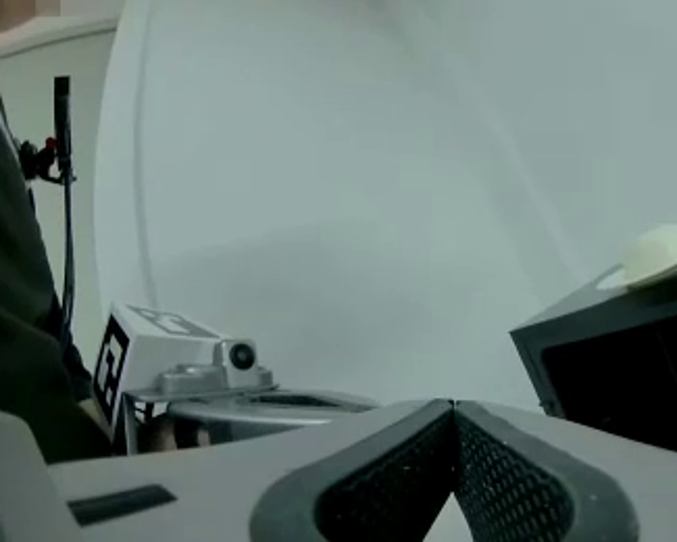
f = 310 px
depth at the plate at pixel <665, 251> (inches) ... 7.3
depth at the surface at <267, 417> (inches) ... 5.2
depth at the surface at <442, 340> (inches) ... 27.6
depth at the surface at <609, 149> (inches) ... 21.3
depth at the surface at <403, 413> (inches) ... 3.6
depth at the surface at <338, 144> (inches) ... 33.3
